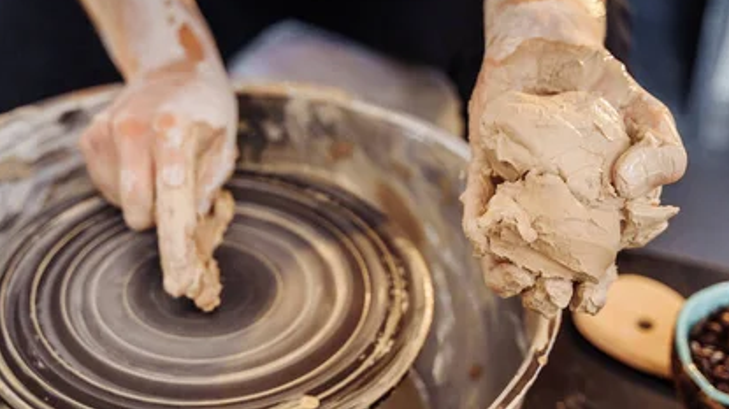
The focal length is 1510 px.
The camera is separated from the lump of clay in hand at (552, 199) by 787 mm.
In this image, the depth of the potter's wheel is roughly 906 mm.
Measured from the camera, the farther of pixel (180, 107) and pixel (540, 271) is pixel (180, 107).
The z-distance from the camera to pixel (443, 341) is 1061 mm.
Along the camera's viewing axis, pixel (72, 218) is 998 mm out.
